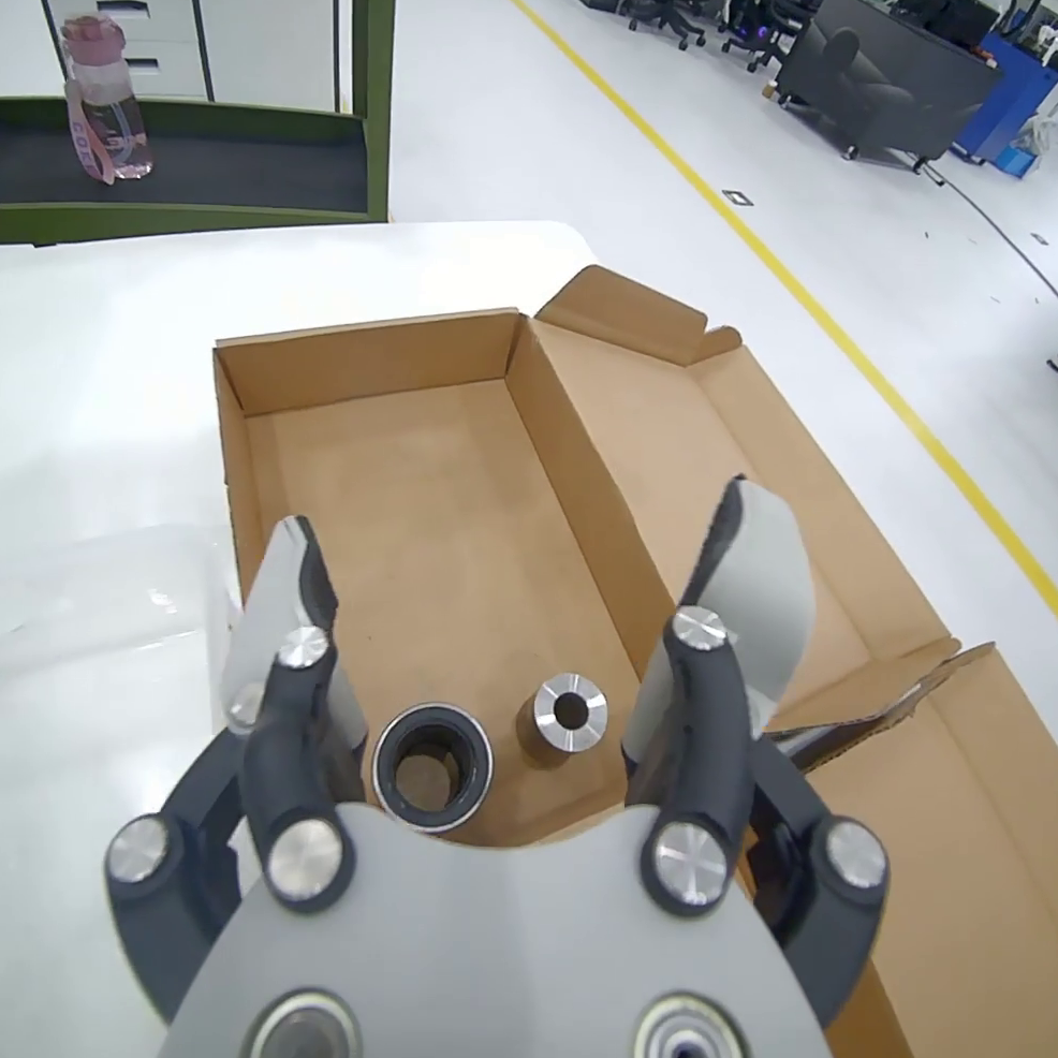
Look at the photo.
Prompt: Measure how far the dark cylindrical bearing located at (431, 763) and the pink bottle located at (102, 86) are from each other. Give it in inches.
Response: 39.7 inches

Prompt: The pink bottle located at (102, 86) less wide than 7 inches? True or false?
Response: true

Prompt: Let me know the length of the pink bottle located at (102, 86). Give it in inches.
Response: 8.3 inches

